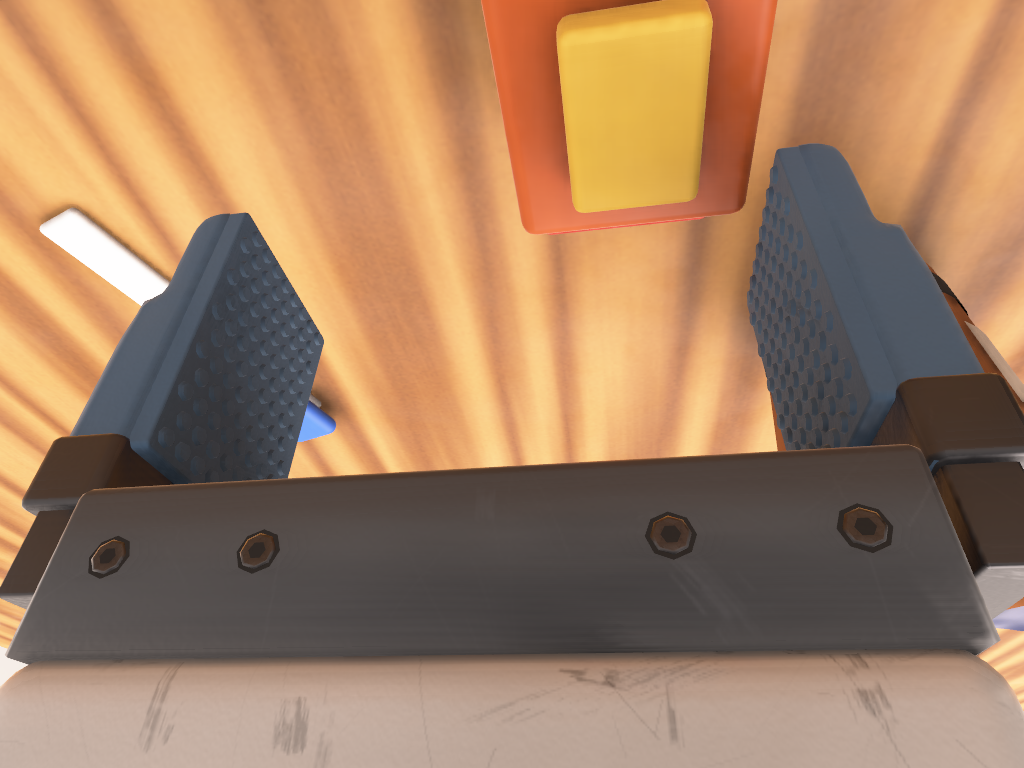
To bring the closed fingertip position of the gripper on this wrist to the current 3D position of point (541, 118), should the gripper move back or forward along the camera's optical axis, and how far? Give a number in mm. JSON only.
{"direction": "back", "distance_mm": 20}

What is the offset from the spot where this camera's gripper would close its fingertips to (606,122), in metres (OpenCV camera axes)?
(0.015, -0.016, -0.029)

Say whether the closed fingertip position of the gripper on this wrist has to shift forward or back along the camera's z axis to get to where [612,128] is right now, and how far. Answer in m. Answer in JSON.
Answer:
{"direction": "back", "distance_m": 0.028}

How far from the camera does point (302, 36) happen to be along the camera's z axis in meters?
0.16

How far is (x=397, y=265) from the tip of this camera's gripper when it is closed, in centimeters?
10.2

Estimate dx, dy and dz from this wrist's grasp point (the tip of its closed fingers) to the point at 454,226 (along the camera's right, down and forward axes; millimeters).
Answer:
(-19, -26, 78)

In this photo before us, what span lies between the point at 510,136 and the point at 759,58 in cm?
4.2

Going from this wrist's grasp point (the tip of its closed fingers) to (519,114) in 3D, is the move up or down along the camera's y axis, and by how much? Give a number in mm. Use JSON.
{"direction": "up", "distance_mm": 20}

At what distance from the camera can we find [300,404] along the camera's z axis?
135 mm

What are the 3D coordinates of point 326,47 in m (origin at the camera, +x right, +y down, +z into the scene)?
(-0.047, -0.085, 0.162)

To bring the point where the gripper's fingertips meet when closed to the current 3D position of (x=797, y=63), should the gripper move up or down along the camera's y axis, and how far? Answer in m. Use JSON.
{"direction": "up", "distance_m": 0.056}

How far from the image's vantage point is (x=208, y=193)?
0.653 feet

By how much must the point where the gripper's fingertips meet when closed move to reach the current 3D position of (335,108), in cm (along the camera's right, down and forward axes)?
(-4.9, -5.1, 4.6)

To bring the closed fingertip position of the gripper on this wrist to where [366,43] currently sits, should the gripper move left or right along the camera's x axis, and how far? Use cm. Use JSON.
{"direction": "left", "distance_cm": 3.7}

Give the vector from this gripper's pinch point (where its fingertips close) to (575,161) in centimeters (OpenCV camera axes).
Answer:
(1.0, -1.2, -2.3)

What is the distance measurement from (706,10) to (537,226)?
49 mm

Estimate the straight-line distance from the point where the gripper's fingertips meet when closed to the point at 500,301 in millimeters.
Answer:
105

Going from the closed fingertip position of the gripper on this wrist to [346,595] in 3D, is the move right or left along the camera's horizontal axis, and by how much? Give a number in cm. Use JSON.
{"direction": "left", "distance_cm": 1.7}

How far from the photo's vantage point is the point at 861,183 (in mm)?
190

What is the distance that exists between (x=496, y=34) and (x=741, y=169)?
0.05 m
